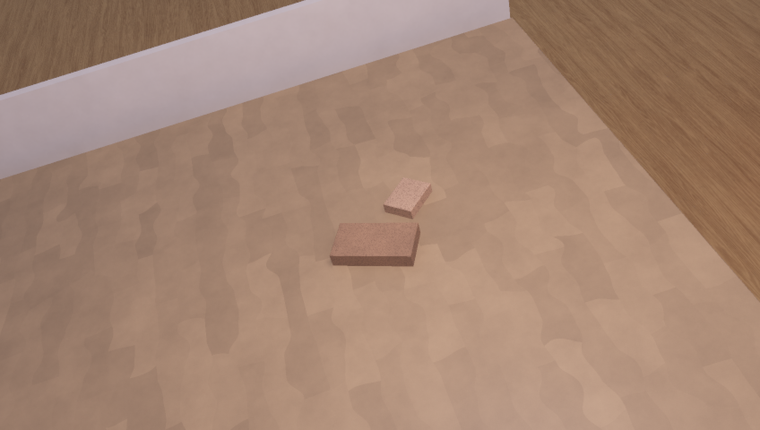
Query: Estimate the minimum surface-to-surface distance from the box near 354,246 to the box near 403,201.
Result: 1.0 in
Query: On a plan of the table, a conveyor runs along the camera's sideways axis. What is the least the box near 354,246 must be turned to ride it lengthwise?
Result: 11 deg
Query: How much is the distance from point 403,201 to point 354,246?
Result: 4.1 in
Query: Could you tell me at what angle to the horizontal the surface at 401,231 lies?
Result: 0 deg
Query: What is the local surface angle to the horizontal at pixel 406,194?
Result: 0 deg
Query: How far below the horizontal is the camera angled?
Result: 42 deg
